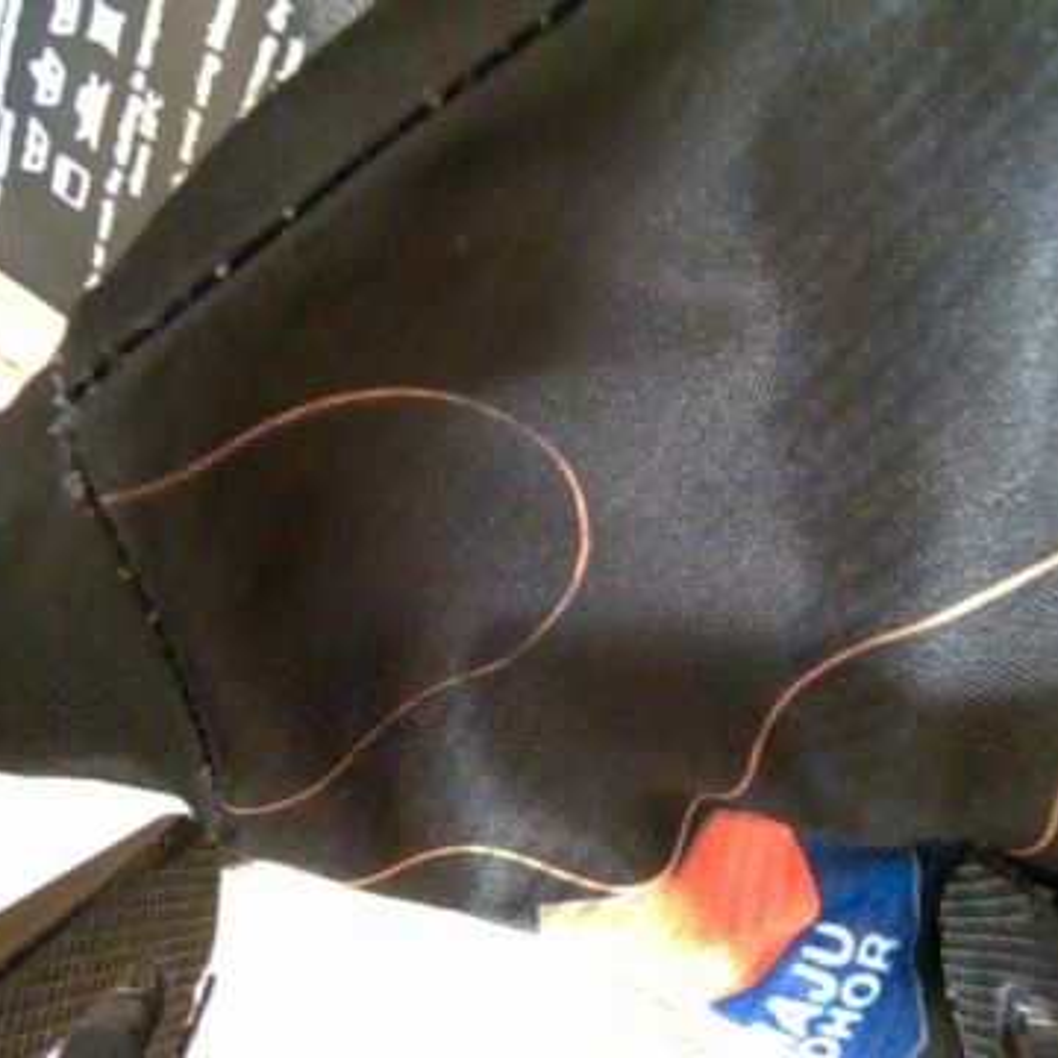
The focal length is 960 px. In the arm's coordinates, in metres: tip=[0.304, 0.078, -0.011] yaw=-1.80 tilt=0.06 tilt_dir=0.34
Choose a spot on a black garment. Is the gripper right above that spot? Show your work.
Black garment: at (806, 407)
Going straight down, the gripper lands at: (581, 869)
Gap right in the image ≈ 0.017 m
Gap up in the image ≈ 0.048 m
Image right, in the arm's axes = (cos(yaw), sin(yaw)) = (cos(-1.80), sin(-1.80)) = (-0.227, -0.974)
Image up, in the arm's axes = (-sin(yaw), cos(yaw)) = (0.974, -0.227)
Move = gap right * image right + gap up * image up = 0.017 * (-0.227, -0.974) + 0.048 * (0.974, -0.227) = (0.043, -0.027) m
Goal = tip + move = (0.304, 0.078) + (0.043, -0.027) = (0.347, 0.051) m
Length of the move = sqrt(0.043^2 + (-0.027)^2) = 0.051 m
Lined up (within 0.02 m)? 0.051 >= 0.02, so no
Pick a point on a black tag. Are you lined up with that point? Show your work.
Black tag: at (42, 104)
Going straight down, the gripper lands at: (581, 869)
Gap right in the image ≈ -0.041 m
Gap up in the image ≈ 0.070 m
Image right, in the arm's axes = (cos(yaw), sin(yaw)) = (cos(-1.80), sin(-1.80)) = (-0.227, -0.974)
Image up, in the arm's axes = (-sin(yaw), cos(yaw)) = (0.974, -0.227)
Move = gap right * image right + gap up * image up = -0.041 * (-0.227, -0.974) + 0.070 * (0.974, -0.227) = (0.077, 0.024) m
Goal = tip + move = (0.304, 0.078) + (0.077, 0.024) = (0.381, 0.102) m
Length of the move = sqrt(0.077^2 + 0.024^2) = 0.081 m
Lined up (within 0.02 m)? 0.081 >= 0.02, so no
